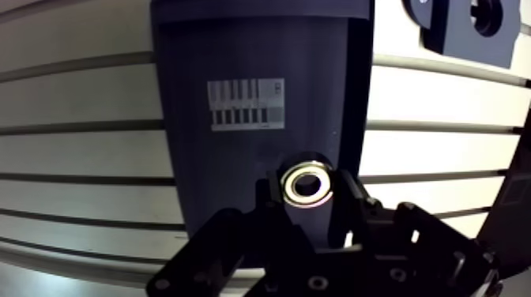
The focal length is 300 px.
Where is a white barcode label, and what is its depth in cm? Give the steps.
Pixel: (246, 103)
Edges: (209, 105), (284, 103)
Span in the image = √((284 - 209)² + (105 - 103)²) = 75 px
Physical span ≈ 5.1 cm
Distance = focal length × physical span / span in the image = 300 × 5.1 / 75 = 20.4 cm
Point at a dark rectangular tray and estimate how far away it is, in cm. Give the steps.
Pixel: (236, 56)
Edges: (163, 118), (365, 118)
Span in the image = 365 - 163 = 202 px
Physical span ≈ 12.7 cm
Distance = focal length × physical span / span in the image = 300 × 12.7 / 202 = 18.9 cm
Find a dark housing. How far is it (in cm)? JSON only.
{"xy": [466, 29], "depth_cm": 15.5}
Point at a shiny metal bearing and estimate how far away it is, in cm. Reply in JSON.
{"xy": [308, 183], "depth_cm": 18.2}
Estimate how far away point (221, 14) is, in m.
0.15
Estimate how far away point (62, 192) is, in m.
0.24
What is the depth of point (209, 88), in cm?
19.4
